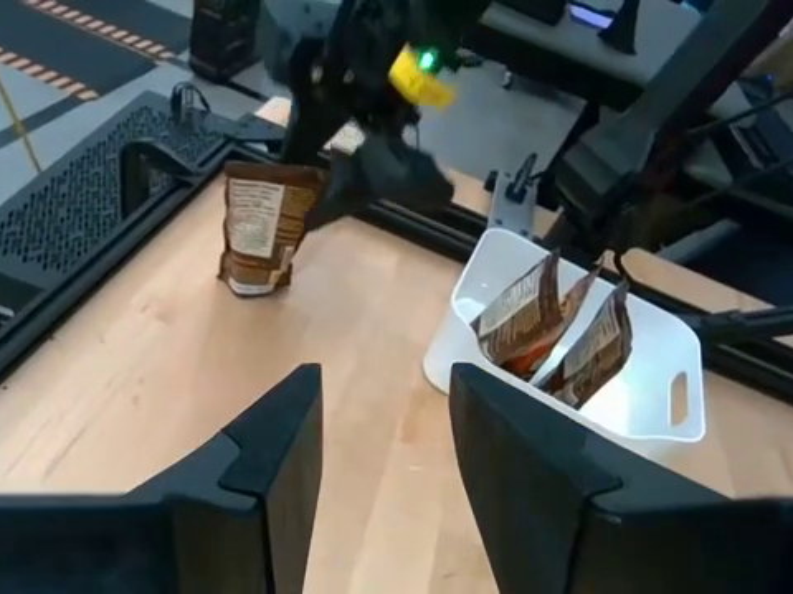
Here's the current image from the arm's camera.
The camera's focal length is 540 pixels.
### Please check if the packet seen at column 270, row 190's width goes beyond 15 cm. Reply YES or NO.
NO

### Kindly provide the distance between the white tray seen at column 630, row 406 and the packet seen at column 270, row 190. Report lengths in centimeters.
35.9

